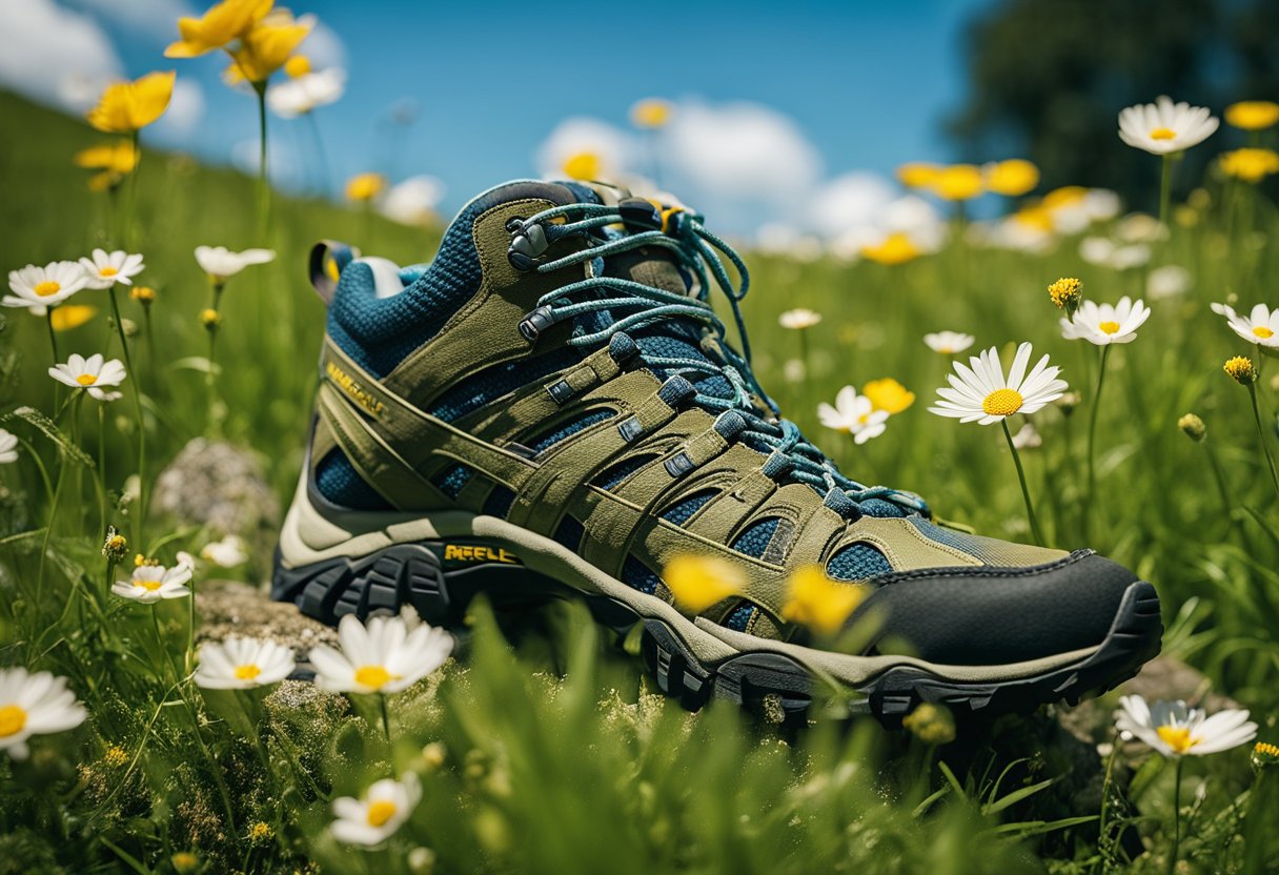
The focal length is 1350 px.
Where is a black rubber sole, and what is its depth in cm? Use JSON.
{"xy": [668, 649], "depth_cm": 41.0}
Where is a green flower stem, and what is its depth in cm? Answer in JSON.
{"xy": [141, 424], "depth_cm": 44.5}
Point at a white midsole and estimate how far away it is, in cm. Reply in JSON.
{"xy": [587, 577], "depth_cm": 42.9}
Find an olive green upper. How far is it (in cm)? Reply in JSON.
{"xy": [592, 450], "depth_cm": 42.6}
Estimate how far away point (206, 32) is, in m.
0.465
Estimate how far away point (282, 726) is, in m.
0.391
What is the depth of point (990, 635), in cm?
37.7
